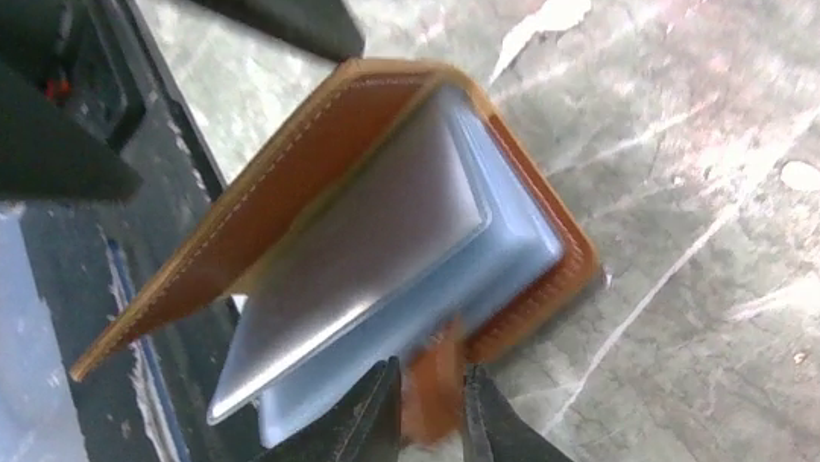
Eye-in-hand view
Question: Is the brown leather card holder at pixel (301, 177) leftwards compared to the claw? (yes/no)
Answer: Yes.

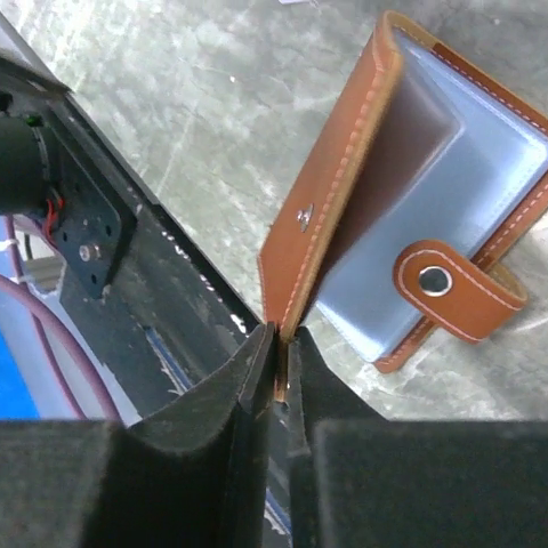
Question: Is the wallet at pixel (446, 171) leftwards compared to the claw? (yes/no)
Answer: No.

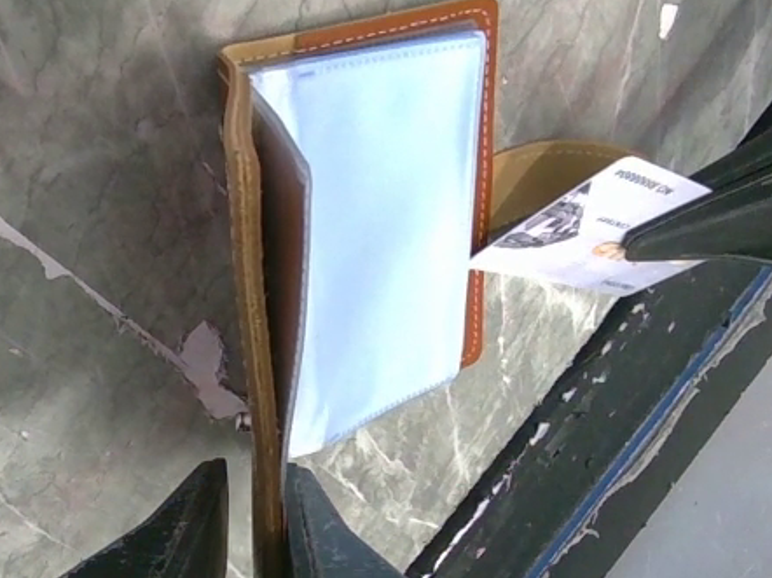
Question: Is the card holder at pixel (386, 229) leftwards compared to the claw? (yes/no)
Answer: No.

